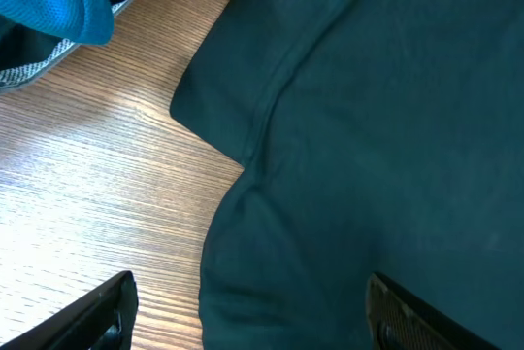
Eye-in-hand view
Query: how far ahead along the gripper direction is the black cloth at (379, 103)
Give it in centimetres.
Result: 18.7 cm
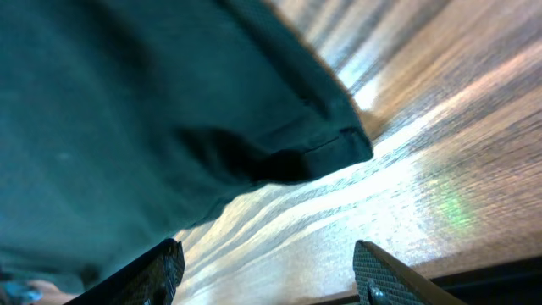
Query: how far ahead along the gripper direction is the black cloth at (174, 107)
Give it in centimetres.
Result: 2.4 cm
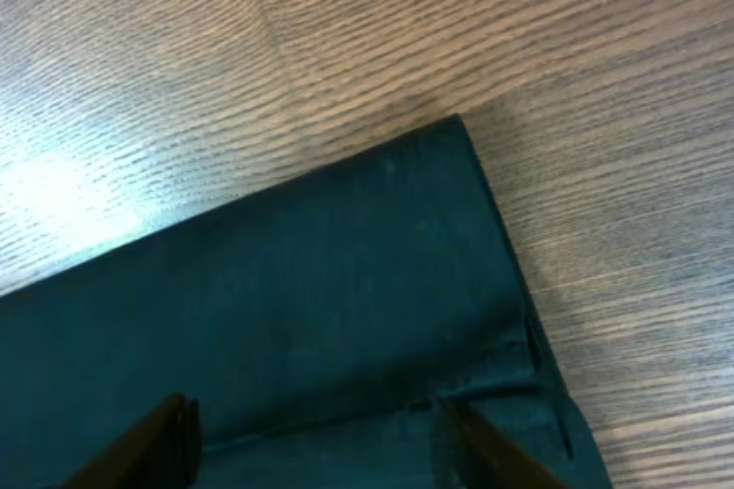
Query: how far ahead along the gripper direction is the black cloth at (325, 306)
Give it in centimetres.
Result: 9.1 cm
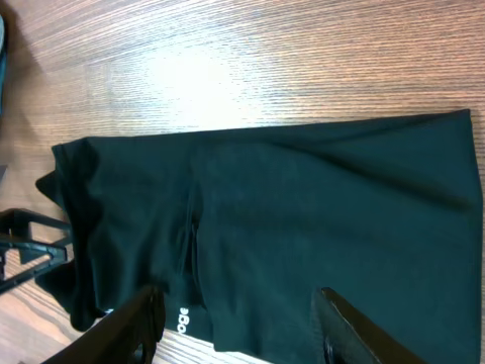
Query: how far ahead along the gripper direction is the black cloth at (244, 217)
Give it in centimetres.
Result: 16.3 cm
